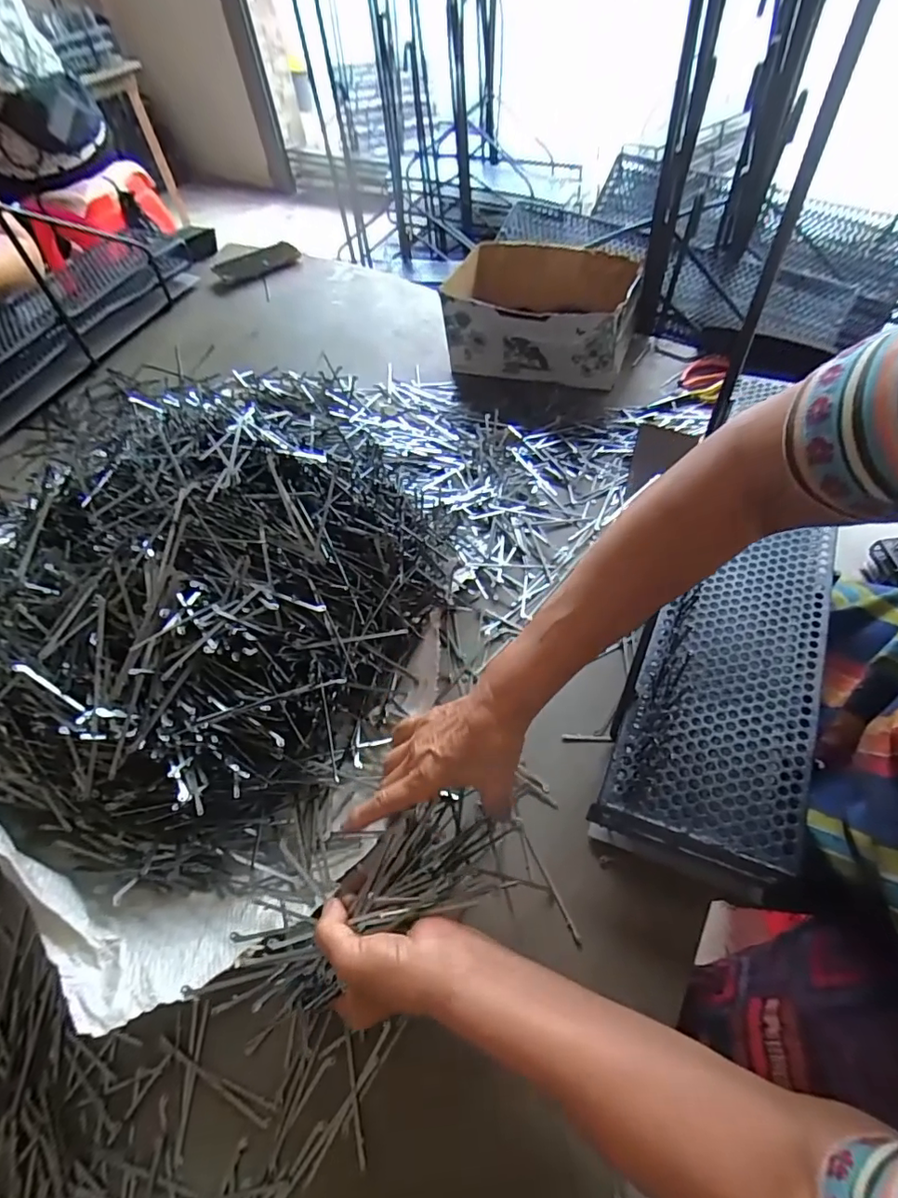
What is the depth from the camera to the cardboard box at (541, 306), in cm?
82.9
